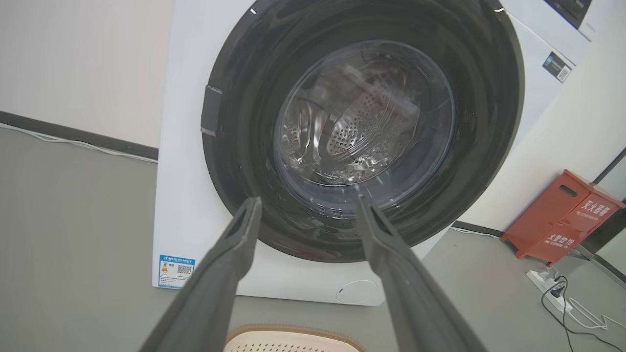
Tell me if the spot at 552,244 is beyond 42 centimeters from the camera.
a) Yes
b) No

a

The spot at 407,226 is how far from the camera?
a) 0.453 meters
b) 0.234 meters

a

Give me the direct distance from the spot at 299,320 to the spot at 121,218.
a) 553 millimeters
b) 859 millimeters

a

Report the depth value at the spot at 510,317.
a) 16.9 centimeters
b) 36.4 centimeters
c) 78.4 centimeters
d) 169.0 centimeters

c

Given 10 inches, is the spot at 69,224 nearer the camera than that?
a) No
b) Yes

a

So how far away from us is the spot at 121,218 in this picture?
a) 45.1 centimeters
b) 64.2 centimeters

b

